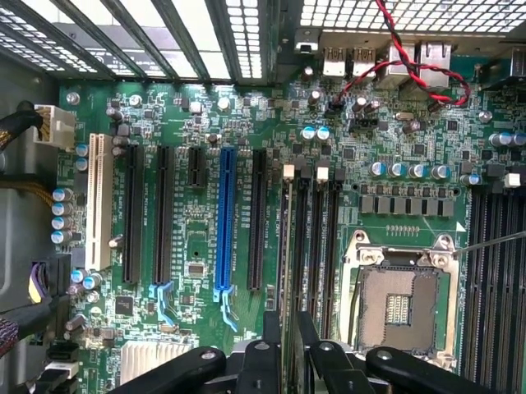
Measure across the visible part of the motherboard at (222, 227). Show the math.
Actual size ≈ 27.3 cm
Opposite edges: (53, 236), (471, 214)
Size in the image = √((471 − 53)² + (236 − 214)²) = 419 px
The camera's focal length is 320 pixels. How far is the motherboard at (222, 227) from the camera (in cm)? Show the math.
Distance from the camera = focal length × actual size / size in the image = 320 × 27.3 / 419 = 20.8 cm
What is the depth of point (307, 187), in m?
0.209
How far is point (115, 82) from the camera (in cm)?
21.3
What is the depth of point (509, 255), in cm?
21.0
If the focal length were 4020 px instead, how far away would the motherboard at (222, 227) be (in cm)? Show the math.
Distance from the camera = focal length × actual size / size in the image = 4020 × 27.3 / 419 = 261.9 cm
